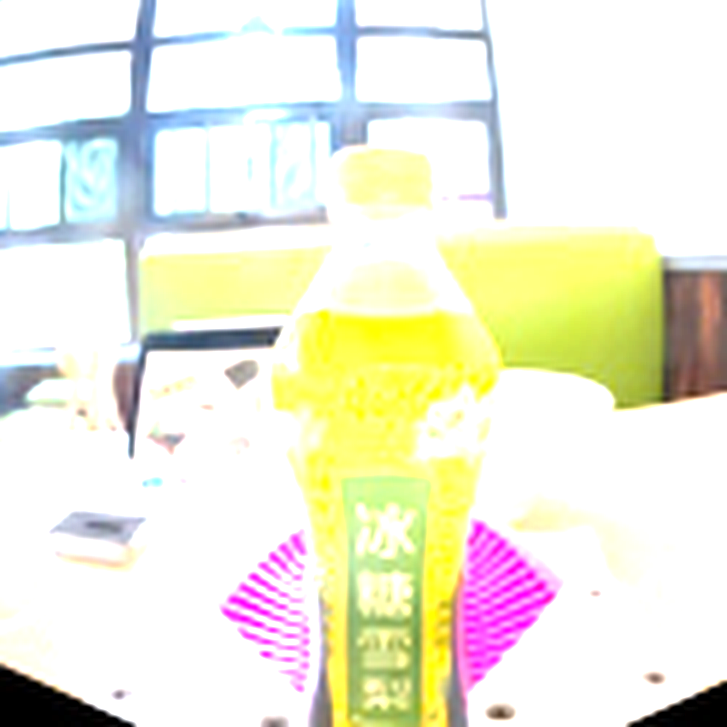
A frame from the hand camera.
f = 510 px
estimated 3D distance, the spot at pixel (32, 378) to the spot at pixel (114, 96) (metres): 1.798
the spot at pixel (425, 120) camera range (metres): 2.828
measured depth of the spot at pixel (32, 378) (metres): 2.501
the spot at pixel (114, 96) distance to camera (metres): 2.636
